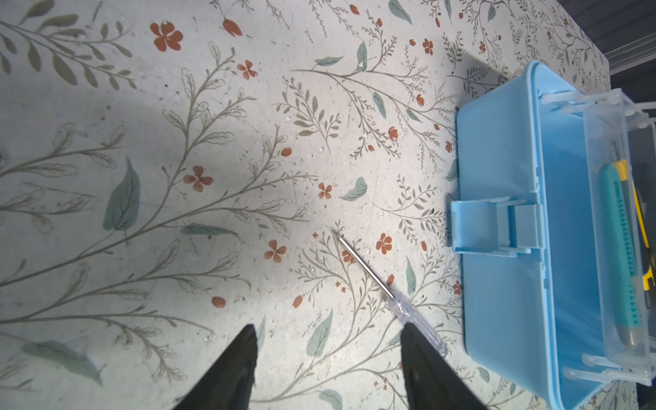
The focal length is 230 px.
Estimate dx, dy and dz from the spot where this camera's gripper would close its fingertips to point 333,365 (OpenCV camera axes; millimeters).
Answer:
(4, 57, 73)

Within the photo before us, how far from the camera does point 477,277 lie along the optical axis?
0.725 ft

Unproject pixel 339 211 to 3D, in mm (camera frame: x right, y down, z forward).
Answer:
(9, 4, 179)

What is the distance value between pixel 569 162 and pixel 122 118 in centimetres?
41.0

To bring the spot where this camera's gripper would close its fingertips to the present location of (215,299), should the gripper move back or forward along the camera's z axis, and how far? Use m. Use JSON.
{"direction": "forward", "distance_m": 0.042}

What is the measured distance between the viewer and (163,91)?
132 mm

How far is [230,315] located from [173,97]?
125 millimetres

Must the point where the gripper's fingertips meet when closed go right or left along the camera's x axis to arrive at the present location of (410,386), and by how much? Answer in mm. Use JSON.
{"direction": "right", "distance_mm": 31}

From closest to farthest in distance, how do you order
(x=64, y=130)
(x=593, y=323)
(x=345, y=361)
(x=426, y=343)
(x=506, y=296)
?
(x=426, y=343) → (x=64, y=130) → (x=345, y=361) → (x=506, y=296) → (x=593, y=323)

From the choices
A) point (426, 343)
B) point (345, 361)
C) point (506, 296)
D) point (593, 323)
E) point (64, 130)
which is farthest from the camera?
point (593, 323)

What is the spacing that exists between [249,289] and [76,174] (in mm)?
103

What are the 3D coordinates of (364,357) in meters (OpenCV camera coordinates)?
(0.028, 0.110, 0.179)

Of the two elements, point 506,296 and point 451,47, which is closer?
point 506,296

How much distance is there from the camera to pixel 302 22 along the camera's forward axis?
176 mm

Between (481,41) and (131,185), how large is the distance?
393 millimetres

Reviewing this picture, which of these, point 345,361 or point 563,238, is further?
point 563,238

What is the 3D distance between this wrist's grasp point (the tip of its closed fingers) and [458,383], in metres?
0.048

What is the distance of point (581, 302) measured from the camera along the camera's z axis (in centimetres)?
25.5

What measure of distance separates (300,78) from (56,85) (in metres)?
0.131

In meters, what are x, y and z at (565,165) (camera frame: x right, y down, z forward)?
(0.275, -0.043, 0.266)

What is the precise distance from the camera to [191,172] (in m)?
0.135

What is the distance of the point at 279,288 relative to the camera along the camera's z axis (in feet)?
0.504

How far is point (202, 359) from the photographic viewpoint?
0.131m

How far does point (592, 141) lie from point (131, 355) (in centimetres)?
39.6

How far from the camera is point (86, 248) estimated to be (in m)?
0.112

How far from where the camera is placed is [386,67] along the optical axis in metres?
0.213
